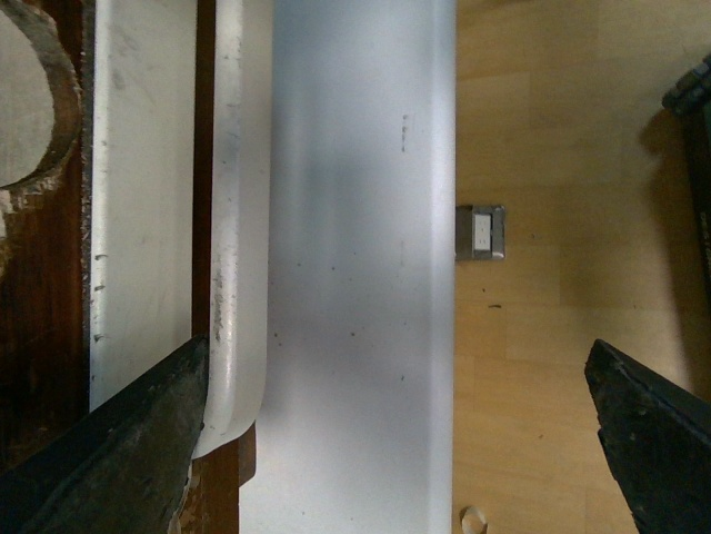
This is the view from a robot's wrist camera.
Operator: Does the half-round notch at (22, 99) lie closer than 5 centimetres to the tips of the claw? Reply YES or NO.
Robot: NO.
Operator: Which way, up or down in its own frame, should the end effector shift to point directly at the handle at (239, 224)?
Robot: up
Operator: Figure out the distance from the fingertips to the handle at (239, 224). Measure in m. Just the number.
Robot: 0.048
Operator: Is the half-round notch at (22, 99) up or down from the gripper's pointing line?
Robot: up
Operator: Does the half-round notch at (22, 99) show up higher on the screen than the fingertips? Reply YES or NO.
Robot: YES.
